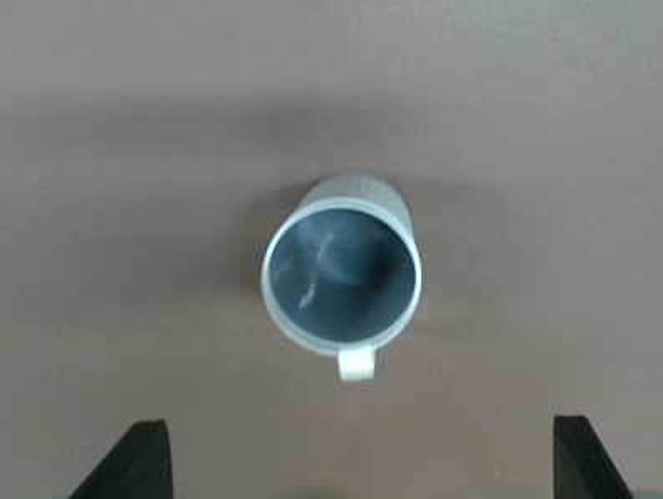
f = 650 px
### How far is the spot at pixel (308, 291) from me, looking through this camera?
41.5 cm.

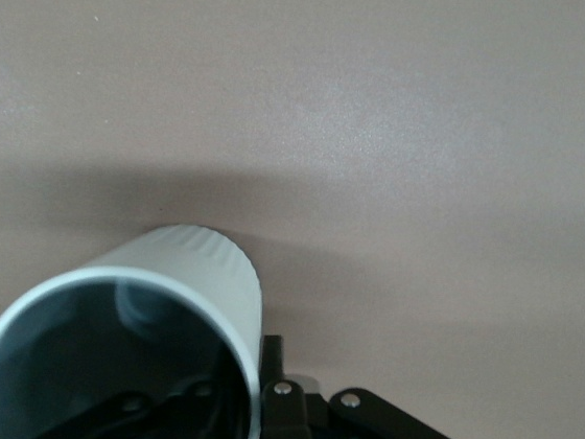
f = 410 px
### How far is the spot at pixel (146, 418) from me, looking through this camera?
10.7 cm.

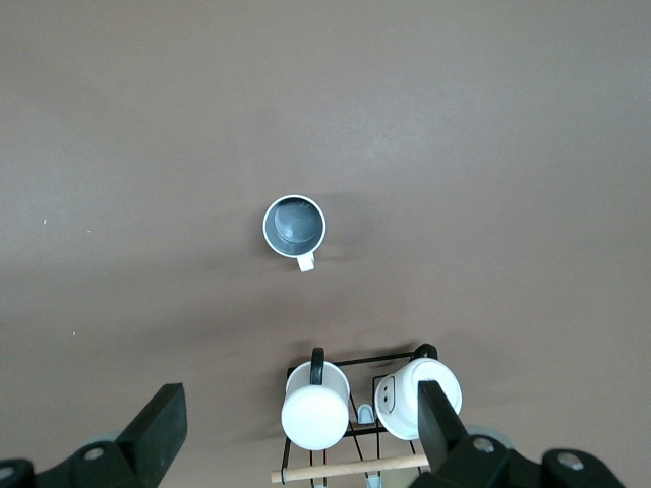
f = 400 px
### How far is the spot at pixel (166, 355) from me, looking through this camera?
64.6 cm.

